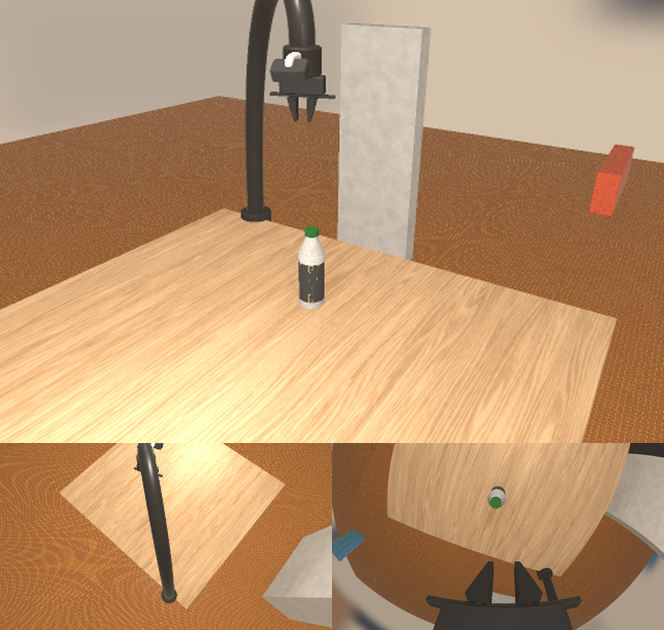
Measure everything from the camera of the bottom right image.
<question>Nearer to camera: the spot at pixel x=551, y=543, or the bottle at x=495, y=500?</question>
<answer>The bottle at x=495, y=500.</answer>
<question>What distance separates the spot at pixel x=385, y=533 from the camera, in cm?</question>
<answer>About 144.7 cm.</answer>
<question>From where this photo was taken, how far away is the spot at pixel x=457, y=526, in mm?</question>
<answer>About 549 mm.</answer>
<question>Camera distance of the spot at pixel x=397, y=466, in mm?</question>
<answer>About 401 mm.</answer>
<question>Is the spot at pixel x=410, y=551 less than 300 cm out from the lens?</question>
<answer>Yes.</answer>
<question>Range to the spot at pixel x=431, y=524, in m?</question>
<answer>About 0.547 m.</answer>
